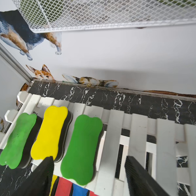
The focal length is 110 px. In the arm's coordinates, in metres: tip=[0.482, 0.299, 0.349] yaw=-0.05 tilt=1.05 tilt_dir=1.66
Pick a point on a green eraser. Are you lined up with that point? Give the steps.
Green eraser: at (81, 147)
Spot straight below the gripper: (103, 167)
Gap right in the picture ≈ -0.021 m
Gap up in the picture ≈ 0.017 m
Picture right, in the arm's axes = (cos(yaw), sin(yaw)) = (cos(-0.05), sin(-0.05)) = (0.999, -0.050)
Picture up, in the arm's axes = (-sin(yaw), cos(yaw)) = (0.050, 0.999)
Move = gap right × picture right + gap up × picture up = -0.021 × (0.999, -0.050) + 0.017 × (0.050, 0.999) = (-0.020, 0.018) m
Target = tip + move = (0.482, 0.299) + (-0.020, 0.018) = (0.462, 0.317) m
Distance to move = √((-0.020)² + 0.018²) = 0.027 m
Lined up (within 0.02 m)? 0.027 ≥ 0.02, so no
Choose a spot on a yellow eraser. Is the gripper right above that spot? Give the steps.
Yellow eraser: at (49, 132)
Spot straight below the gripper: (103, 167)
Gap right in the picture ≈ -0.068 m
Gap up in the picture ≈ 0.037 m
Picture right, in the arm's axes = (cos(yaw), sin(yaw)) = (cos(-0.05), sin(-0.05)) = (0.999, -0.050)
Picture up, in the arm's axes = (-sin(yaw), cos(yaw)) = (0.050, 0.999)
Move = gap right × picture right + gap up × picture up = -0.068 × (0.999, -0.050) + 0.037 × (0.050, 0.999) = (-0.066, 0.040) m
Target = tip + move = (0.482, 0.299) + (-0.066, 0.040) = (0.416, 0.339) m
Distance to move = √((-0.066)² + 0.040²) = 0.077 m
Lined up (within 0.02 m)? 0.077 ≥ 0.02, so no
